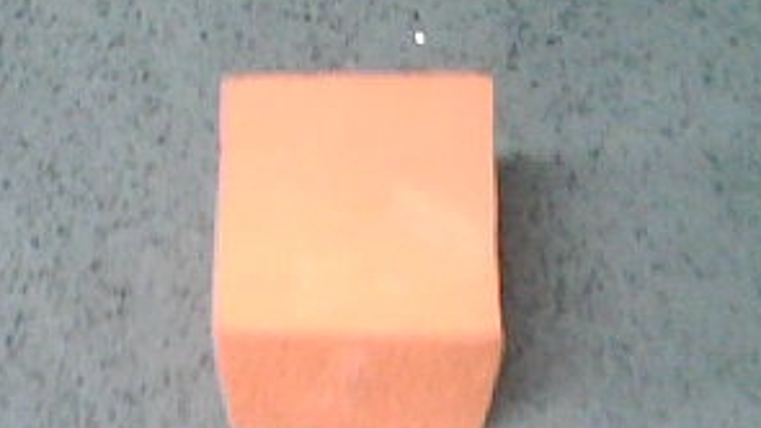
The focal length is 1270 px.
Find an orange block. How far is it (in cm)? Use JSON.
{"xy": [357, 326], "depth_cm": 25.3}
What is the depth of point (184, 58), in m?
0.360
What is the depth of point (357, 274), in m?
0.257
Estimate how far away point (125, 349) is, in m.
0.321
